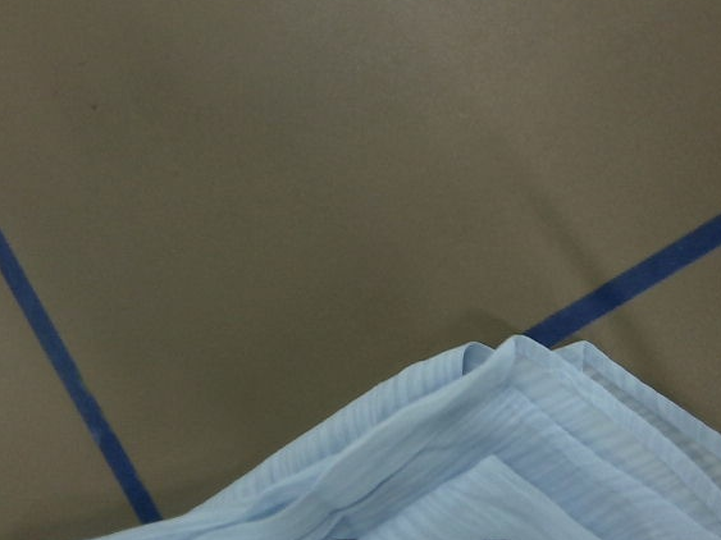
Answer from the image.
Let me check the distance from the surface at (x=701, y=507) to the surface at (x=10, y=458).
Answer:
28.2 cm
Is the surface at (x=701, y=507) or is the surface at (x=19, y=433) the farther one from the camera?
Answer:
The surface at (x=19, y=433)
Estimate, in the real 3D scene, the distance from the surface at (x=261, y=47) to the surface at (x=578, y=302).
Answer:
16.4 cm
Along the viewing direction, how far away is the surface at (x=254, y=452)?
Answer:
24.5 cm
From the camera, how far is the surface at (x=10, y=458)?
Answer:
26.5 cm
